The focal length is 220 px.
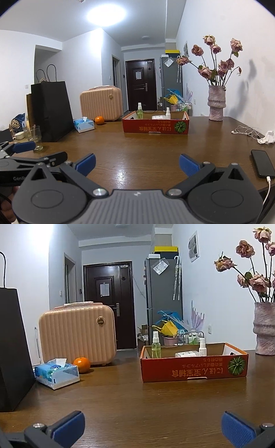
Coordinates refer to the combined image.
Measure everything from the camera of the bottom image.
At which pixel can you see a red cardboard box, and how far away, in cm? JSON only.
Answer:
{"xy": [195, 369], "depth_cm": 60.3}

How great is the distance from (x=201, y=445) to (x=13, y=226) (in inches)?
148.61

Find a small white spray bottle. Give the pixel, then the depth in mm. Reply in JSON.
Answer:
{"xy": [201, 347], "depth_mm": 772}

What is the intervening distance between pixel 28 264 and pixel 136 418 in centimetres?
316.5

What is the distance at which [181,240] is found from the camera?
10.381 ft

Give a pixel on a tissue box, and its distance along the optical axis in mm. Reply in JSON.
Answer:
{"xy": [58, 373], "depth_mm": 609}

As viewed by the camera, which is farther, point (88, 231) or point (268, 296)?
point (88, 231)

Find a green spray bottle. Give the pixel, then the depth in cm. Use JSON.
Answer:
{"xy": [156, 345], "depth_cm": 77.9}

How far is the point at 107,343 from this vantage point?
830mm

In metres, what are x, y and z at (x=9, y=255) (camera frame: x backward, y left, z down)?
(-2.763, 2.006, -1.304)

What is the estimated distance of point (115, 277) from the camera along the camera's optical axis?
5.090 metres

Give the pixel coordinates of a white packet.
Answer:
(186, 355)

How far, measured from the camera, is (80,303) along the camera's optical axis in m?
0.876

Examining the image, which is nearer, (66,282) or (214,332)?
(214,332)

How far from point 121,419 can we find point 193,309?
8.623 feet

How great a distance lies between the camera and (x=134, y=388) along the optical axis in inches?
22.58

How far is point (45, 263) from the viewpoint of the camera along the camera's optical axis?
2.827m

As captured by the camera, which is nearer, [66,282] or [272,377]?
[272,377]

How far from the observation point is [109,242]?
15.571 feet

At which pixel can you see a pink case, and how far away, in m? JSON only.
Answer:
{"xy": [77, 336], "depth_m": 0.815}

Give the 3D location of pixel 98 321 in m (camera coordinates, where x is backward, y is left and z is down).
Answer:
(-0.817, 0.150, -0.057)

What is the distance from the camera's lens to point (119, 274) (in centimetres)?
508.6

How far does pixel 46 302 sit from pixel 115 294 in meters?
2.420
